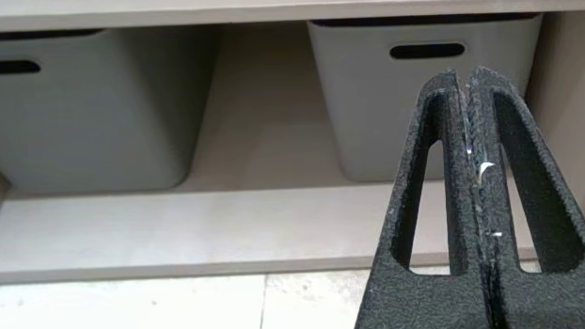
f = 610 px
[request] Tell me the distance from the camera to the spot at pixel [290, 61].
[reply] Approximately 97.4 centimetres
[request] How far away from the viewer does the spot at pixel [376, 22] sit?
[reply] Approximately 57.7 centimetres
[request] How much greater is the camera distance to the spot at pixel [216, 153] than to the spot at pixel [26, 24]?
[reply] Approximately 38.6 centimetres
